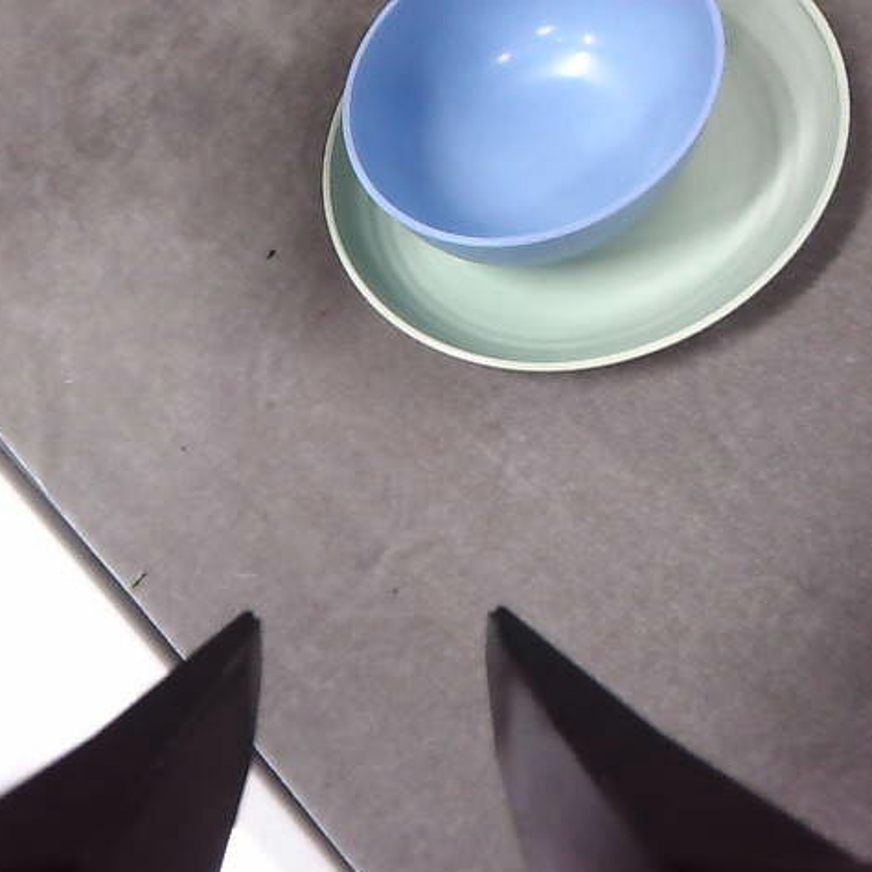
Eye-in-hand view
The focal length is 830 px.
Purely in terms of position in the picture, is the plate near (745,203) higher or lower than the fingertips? higher
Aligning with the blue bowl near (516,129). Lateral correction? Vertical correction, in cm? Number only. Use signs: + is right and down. +6.2, -6.7
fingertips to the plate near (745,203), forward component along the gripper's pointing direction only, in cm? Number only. 21.9
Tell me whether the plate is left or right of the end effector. right
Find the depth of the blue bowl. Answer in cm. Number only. 35.3
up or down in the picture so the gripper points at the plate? up
